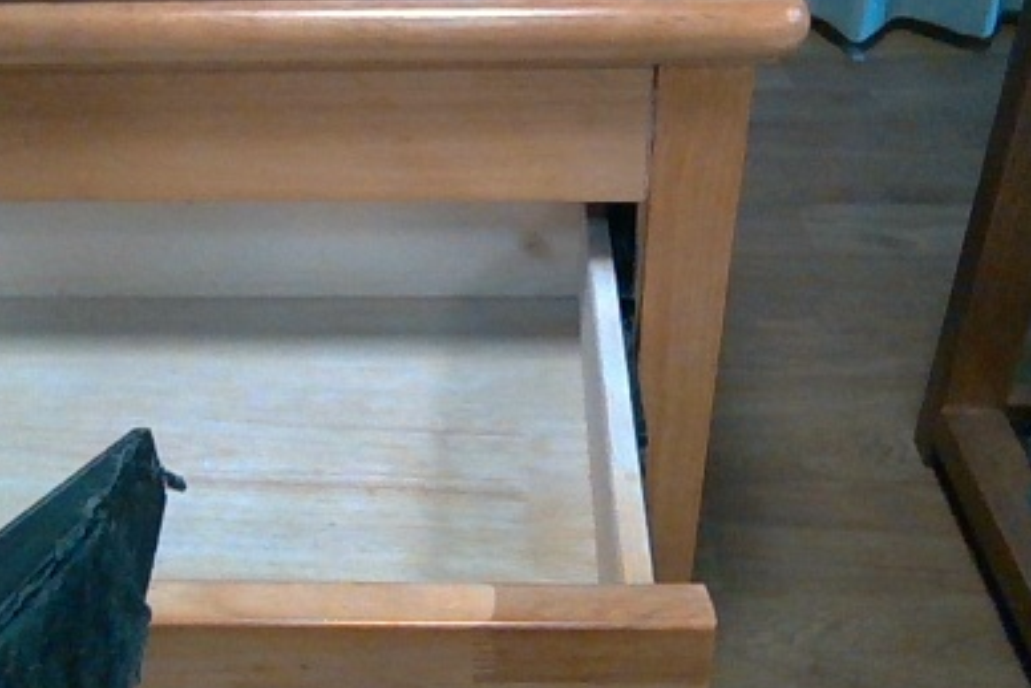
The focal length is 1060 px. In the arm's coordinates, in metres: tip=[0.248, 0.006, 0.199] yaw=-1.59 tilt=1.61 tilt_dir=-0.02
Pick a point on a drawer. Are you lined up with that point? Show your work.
Drawer: at (418, 638)
Where the gripper would land if it went straight down: below the image
Error right in the image ≈ -0.031 m
Error up in the image ≈ 0.101 m
Image right, in the arm's axes = (cos(yaw), sin(yaw)) = (cos(-1.59), sin(-1.59)) = (-0.019, -1.000)
Image up, in the arm's axes = (-sin(yaw), cos(yaw)) = (1.000, -0.019)
Move = error right × image right + error up × image up = -0.031 × (-0.019, -1.000) + 0.101 × (1.000, -0.019) = (0.102, 0.029) m
Goal = tip + move = (0.248, 0.006) + (0.102, 0.029) = (0.350, 0.035) m
Distance to move = √(0.102² + 0.029²) = 0.106 m
Lined up (within 0.02 m)? 0.106 ≥ 0.02, so no
